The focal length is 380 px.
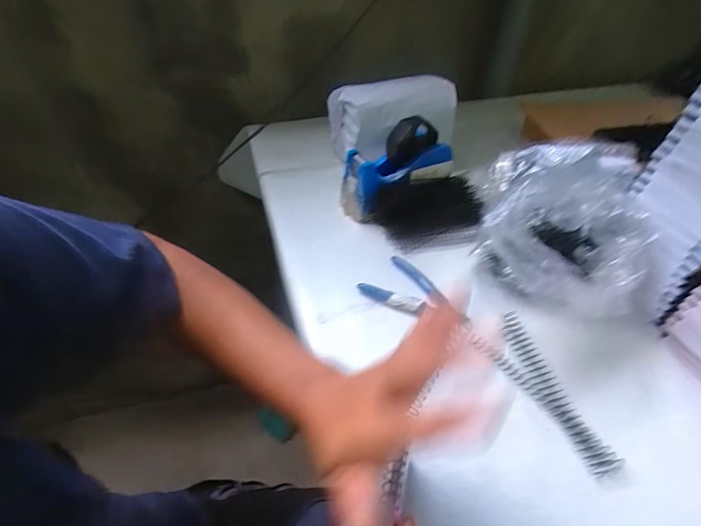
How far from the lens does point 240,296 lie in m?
0.32

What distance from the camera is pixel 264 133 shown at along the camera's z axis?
67.0cm

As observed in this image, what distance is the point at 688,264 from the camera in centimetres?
36.7

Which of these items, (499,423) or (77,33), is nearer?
(499,423)

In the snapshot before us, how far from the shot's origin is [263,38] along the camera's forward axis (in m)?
0.83

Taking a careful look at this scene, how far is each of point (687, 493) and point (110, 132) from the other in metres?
1.05

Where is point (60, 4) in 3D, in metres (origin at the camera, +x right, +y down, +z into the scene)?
(-0.469, -0.419, 0.623)

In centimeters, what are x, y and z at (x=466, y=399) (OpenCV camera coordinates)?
(10.7, 12.5, 35.4)

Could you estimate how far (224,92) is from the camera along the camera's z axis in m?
0.76

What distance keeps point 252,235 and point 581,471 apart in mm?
851

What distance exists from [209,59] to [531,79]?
0.81m

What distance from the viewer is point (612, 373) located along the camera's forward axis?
0.38 metres

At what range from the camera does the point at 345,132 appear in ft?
2.01

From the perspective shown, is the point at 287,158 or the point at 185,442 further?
the point at 185,442

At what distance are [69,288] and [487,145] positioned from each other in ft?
2.35

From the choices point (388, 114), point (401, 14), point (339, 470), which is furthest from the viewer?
point (401, 14)

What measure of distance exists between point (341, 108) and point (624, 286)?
0.44 m

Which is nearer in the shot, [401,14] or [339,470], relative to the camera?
[339,470]

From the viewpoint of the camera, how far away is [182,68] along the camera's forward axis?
0.72 meters

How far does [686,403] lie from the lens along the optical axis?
14.38 inches

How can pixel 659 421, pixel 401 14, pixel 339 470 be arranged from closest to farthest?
pixel 339 470, pixel 659 421, pixel 401 14

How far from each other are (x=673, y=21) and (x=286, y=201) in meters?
1.05

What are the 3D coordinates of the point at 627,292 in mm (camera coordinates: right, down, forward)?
(285, 30, 395)
